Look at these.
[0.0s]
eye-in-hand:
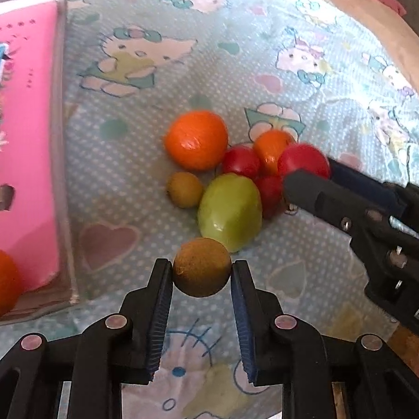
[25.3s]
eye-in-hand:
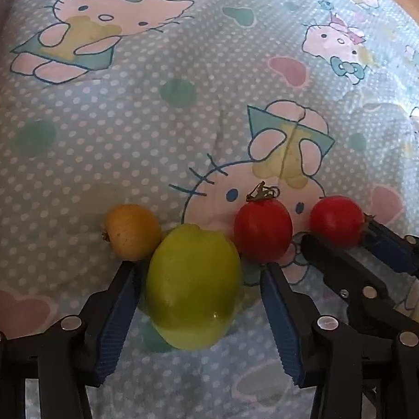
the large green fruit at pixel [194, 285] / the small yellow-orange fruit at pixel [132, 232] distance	0.03 metres.
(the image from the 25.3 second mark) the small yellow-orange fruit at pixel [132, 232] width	0.02 metres.
